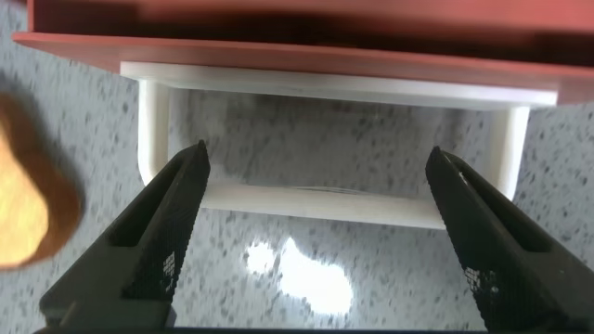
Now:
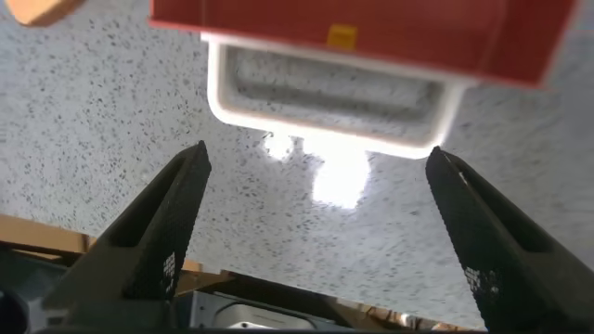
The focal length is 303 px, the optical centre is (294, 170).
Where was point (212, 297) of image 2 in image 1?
out of view
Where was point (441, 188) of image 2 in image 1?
on the gripper
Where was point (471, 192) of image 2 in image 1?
on the gripper
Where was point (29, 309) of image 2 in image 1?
out of view
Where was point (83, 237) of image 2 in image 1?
out of view
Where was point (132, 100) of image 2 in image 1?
out of view
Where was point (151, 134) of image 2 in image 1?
out of view
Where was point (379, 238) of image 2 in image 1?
out of view
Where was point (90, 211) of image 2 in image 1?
out of view
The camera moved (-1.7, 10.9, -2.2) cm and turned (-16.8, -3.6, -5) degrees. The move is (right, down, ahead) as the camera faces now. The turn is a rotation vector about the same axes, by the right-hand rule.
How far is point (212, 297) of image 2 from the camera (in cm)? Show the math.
Same point in image 1: out of view, so can't triangulate
Depth: about 37.7 cm
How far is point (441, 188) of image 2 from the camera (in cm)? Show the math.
Same point in image 1: it moves with the camera, so can't triangulate
Depth: about 11.5 cm
